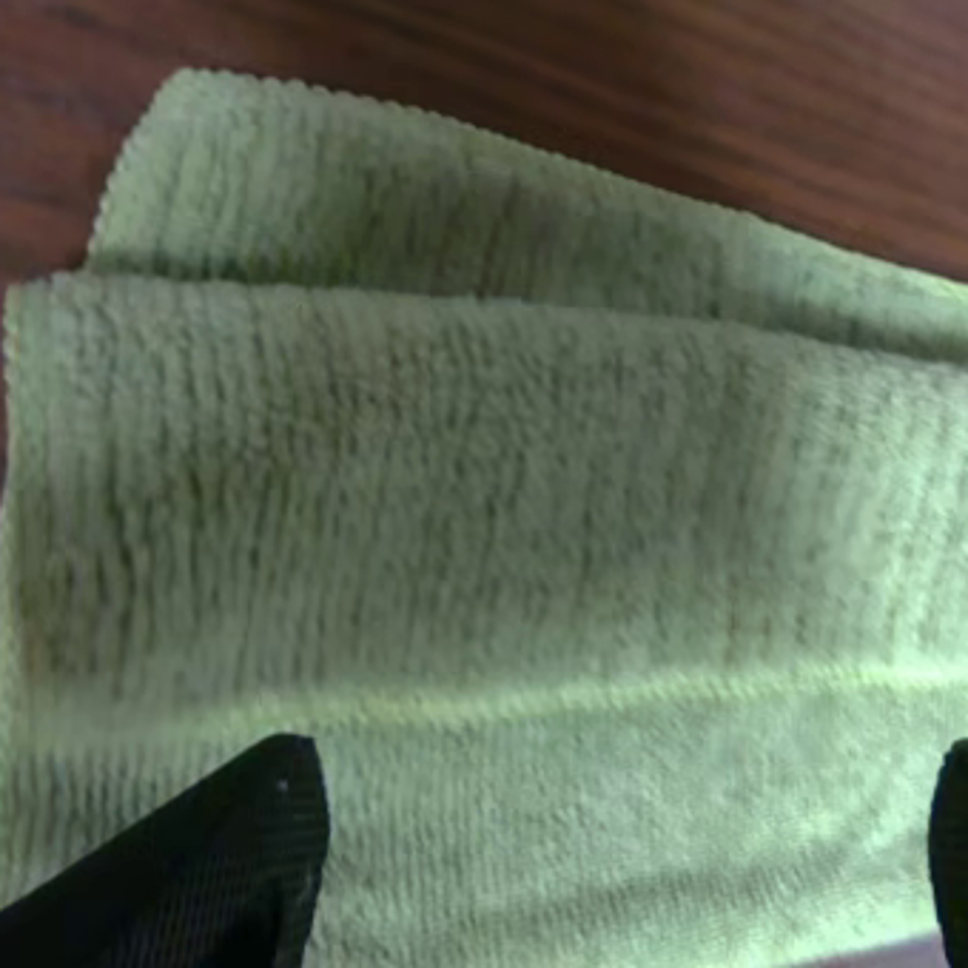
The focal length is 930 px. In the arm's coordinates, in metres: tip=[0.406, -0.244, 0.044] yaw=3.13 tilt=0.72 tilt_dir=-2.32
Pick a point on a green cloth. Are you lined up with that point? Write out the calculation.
Green cloth: at (721, 516)
Spot straight below the gripper: (461, 704)
Offset right in the image ~ 0.040 m
Offset up in the image ~ 0.026 m
Image right, in the arm's axes = (cos(yaw), sin(yaw)) = (cos(3.13), sin(3.13)) = (-1.000, 0.012)
Image up, in the arm's axes = (-sin(yaw), cos(yaw)) = (-0.012, -1.000)
Move = offset right * image right + offset up * image up = 0.040 * (-1.000, 0.012) + 0.026 * (-0.012, -1.000) = (-0.040, -0.026) m
Goal = tip + move = (0.406, -0.244) + (-0.040, -0.026) = (0.366, -0.270) m
Distance to move = sqrt((-0.040)**2 + (-0.026)**2) = 0.048 m
Lined up (within 0.02 m)? 0.048 >= 0.02, so no
